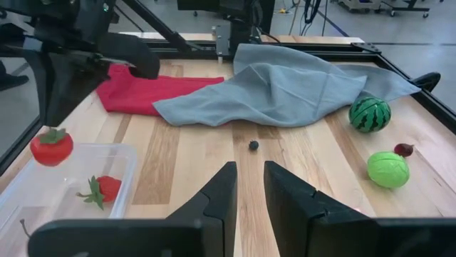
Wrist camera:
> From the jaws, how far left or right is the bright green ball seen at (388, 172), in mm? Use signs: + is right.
201
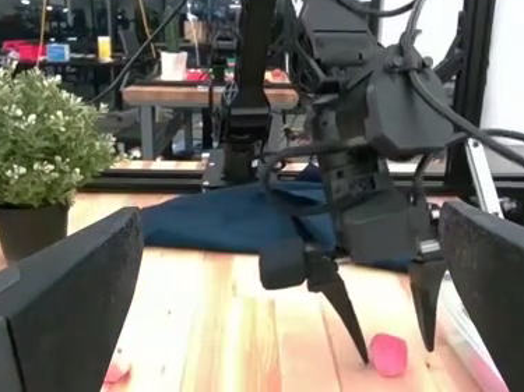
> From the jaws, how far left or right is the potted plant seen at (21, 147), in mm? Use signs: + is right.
-230
